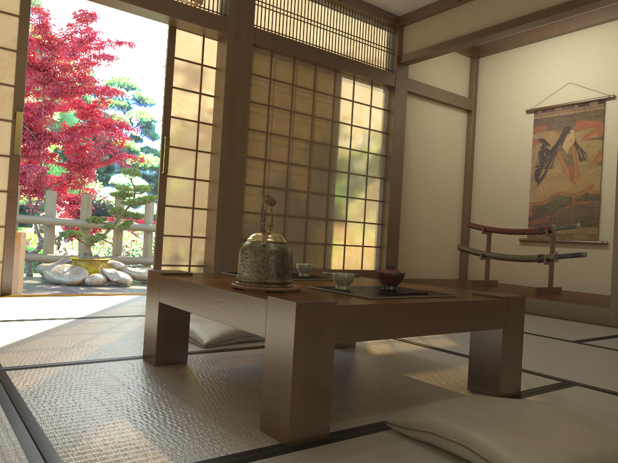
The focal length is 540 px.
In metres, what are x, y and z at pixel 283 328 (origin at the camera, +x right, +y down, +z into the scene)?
(-0.06, 0.24, 1.33)

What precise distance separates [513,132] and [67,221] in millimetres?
5340

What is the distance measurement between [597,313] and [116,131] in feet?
21.8

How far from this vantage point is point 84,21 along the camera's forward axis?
5.77 meters

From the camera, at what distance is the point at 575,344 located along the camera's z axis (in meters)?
3.03

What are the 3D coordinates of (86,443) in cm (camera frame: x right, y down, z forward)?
(-52, 49, 124)

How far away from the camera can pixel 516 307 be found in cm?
186

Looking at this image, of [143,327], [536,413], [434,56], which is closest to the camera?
[536,413]

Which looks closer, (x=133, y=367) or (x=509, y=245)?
(x=133, y=367)

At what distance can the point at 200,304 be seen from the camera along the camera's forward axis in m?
1.71

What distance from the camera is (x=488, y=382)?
1.85 metres

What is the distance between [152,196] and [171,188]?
6.14 feet

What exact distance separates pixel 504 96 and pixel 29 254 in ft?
19.1

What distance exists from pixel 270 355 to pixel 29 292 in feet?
13.6

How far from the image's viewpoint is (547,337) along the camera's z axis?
323 cm

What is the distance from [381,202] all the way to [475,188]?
1492 millimetres

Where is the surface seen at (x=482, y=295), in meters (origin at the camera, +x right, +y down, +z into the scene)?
(0.61, 0.22, 1.89)

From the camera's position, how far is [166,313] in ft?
6.59

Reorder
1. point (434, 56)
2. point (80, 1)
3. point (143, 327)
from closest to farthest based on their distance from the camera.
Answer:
point (143, 327), point (434, 56), point (80, 1)

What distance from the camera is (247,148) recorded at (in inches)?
190

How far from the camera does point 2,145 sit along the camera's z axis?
3759 mm

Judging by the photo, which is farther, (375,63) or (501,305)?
(375,63)
